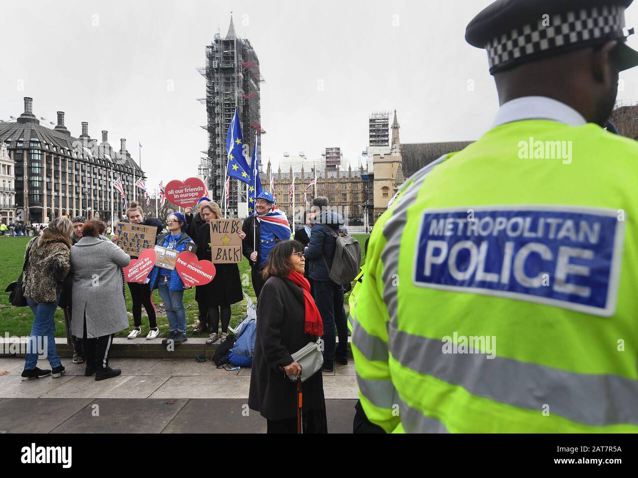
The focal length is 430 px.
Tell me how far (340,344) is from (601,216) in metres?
5.22

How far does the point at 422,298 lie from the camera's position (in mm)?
1086

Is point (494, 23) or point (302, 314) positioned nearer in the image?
point (494, 23)

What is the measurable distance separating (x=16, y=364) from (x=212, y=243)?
3.21 metres

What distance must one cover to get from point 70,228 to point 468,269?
6.12m

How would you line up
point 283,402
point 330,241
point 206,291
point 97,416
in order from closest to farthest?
point 283,402 < point 97,416 < point 330,241 < point 206,291

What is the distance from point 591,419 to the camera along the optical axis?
0.90 metres

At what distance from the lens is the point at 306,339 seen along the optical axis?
3.37 meters

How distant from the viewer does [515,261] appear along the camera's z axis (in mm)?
972

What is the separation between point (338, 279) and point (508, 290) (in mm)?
4540

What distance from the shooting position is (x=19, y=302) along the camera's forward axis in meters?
5.76

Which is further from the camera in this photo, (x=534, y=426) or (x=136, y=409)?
(x=136, y=409)

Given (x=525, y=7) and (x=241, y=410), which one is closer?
(x=525, y=7)

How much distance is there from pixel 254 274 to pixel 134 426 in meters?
3.06

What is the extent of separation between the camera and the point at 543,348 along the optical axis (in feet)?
2.99

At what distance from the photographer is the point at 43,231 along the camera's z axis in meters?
5.71

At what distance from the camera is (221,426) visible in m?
4.09

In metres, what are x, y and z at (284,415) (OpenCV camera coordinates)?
(-0.25, 1.27, 3.10)

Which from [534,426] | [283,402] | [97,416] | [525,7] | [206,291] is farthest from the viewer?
[206,291]

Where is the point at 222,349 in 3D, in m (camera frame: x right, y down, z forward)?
(-1.34, 1.54, 6.01)

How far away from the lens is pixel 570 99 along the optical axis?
109 cm

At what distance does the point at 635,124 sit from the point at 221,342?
38329mm

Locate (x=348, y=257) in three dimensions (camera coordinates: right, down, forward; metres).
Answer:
(0.38, 0.23, 5.48)
